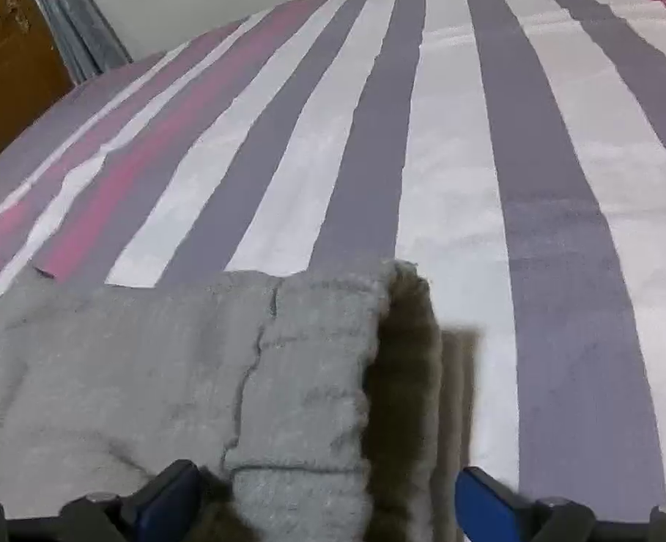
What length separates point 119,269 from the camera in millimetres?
364

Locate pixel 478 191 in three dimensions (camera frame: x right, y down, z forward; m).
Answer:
(0.080, -0.045, 0.292)

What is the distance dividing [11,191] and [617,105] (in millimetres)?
791

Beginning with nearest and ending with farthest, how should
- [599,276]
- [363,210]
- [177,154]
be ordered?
[599,276] → [363,210] → [177,154]

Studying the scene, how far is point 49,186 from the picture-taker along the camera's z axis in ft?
2.061

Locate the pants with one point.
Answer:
[168,370]

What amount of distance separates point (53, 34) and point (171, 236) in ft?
5.937

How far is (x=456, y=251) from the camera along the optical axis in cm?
25.9

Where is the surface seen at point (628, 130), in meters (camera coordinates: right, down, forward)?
(0.184, -0.094, 0.296)

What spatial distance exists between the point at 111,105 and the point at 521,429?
92.3cm

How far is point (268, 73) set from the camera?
2.056ft

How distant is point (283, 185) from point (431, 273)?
157mm

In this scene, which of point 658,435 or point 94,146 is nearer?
point 658,435

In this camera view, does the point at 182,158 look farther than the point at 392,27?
No

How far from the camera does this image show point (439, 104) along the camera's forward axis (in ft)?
1.302

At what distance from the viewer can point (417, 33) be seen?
0.576 meters

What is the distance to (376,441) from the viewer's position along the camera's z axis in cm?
14.8

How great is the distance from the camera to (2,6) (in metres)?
1.619
